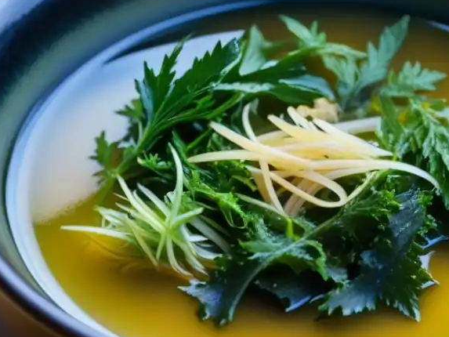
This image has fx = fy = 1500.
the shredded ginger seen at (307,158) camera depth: 25.0 centimetres
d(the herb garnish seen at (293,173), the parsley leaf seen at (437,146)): 2.4 centimetres
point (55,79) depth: 27.2 centimetres
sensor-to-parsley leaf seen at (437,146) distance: 24.7 centimetres
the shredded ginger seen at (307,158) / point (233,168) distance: 1.3 centimetres
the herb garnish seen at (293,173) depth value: 24.7 centimetres
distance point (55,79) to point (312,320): 7.1 centimetres
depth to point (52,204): 25.7 centimetres
